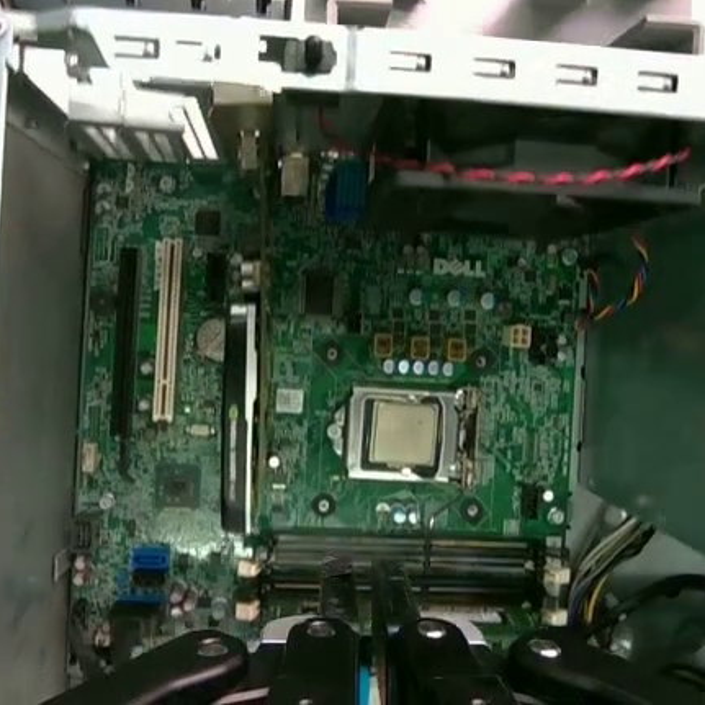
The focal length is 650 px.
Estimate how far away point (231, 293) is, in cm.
31.1
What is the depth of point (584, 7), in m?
0.34
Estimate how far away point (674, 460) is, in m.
0.26
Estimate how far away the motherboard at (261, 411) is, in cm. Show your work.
Real span ≈ 24.4 cm
Edge pixels: (82, 407), (574, 418)
Span in pixels = √((574 − 82)² + (418 − 407)²) = 492 px
Depth = focal length × real span / span in pixels = 650 × 24.4 / 492 = 32.2 cm
